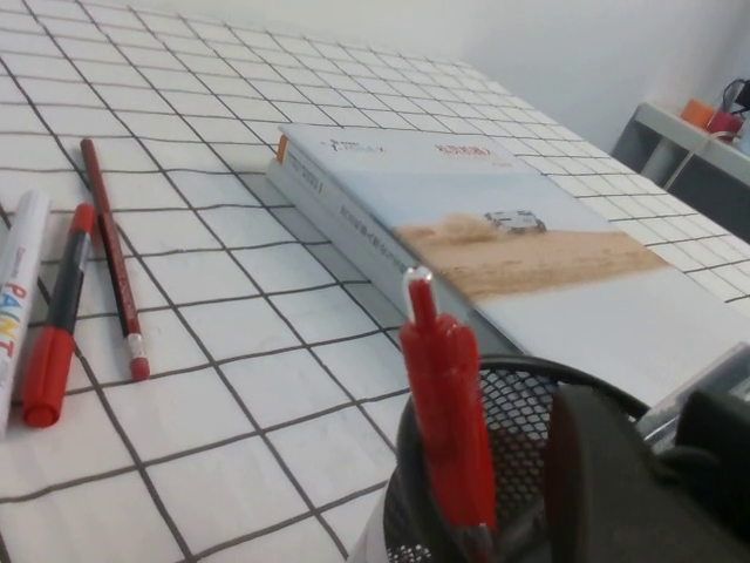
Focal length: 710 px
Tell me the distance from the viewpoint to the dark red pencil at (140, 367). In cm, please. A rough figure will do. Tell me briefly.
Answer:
Estimated at 27 cm.
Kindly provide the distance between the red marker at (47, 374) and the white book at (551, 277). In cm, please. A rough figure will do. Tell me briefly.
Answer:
About 26 cm.
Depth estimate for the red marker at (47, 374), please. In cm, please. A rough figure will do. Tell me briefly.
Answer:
The red marker at (47, 374) sits about 24 cm away.
